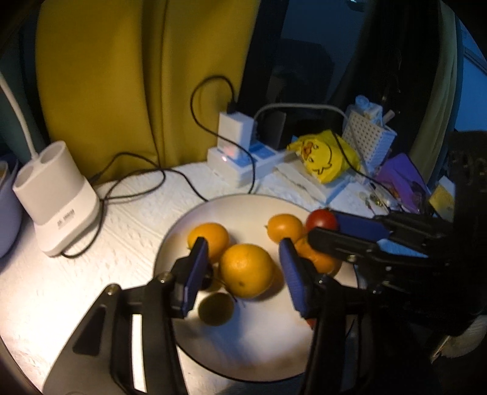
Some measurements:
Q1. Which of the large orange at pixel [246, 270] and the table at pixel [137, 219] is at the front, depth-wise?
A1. The large orange, by the look of it.

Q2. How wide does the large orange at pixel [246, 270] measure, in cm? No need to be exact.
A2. roughly 4 cm

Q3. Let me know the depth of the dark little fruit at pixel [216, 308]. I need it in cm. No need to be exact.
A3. Roughly 11 cm from the viewpoint.

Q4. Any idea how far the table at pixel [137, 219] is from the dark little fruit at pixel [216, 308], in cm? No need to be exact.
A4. I get 13 cm.

